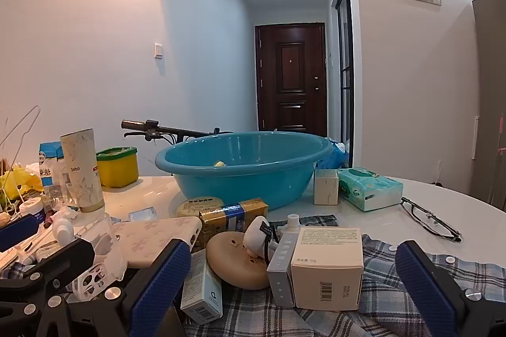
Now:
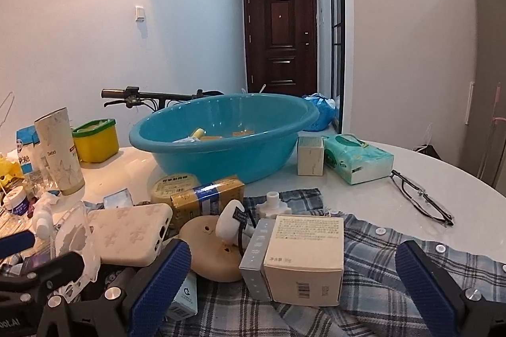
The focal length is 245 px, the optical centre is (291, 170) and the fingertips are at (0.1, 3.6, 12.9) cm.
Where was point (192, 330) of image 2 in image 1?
[215, 332]
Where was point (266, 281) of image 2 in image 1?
[291, 284]
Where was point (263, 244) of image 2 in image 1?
[288, 251]
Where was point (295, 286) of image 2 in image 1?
[319, 287]
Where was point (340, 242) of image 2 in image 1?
[358, 246]
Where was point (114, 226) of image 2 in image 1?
[143, 234]
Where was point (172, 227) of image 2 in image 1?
[199, 238]
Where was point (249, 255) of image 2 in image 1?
[275, 261]
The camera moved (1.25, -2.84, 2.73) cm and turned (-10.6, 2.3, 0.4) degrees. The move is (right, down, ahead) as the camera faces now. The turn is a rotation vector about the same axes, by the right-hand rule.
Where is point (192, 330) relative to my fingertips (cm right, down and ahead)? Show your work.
Same point in image 1: (215, 332)
Lens distortion: too large to triangulate
Depth ≈ 16.3 cm
Right of the camera ≈ -8.3 cm
Down from the camera ≈ 13.5 cm
From the fingertips = (right, down, depth) − fingertips = (-8.3, 13.5, 16.3) − (0.1, 3.6, 12.9) = (-8.4, 9.9, 3.4) cm
Between the fingers? no
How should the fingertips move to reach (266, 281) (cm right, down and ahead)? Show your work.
Same point in image 1: (291, 284)
Lens distortion: small
Corrected for the turn = (291, 284) rotated by (10.6, -2.3, -0.4) degrees = (282, 233)
Shift in y = 233 − 281 = -48 px
Pixels from centre = 233 − 170 = 63 px
Depth = (focal length × move down − pixels from centre × move ahead) / shift = (245 × (-2.84) − 63 × 2.73) / (-48) = (-695.8 − 171.99) / (-48) = -867.79 / (-48) = 18.1 cm
Right of the camera ≈ -2.0 cm
Down from the camera ≈ 8.9 cm
From the fingertips = (right, down, depth) − fingertips = (-2.0, 8.9, 18.1) − (0.1, 3.6, 12.9) = (-2.1, 5.3, 5.2) cm
Between the fingers? no
